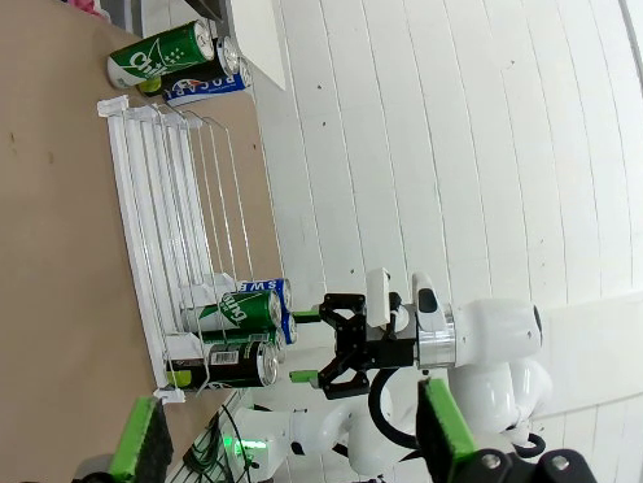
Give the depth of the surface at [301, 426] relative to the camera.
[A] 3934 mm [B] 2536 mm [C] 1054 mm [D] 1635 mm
[C] 1054 mm
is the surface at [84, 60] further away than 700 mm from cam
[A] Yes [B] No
[B] No
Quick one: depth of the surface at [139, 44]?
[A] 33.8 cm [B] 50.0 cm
[B] 50.0 cm
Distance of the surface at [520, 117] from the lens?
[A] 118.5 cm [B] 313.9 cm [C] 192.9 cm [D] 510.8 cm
[C] 192.9 cm
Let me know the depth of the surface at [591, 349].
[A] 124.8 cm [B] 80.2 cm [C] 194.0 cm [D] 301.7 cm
[C] 194.0 cm
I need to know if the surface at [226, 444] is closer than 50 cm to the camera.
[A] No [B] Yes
[A] No
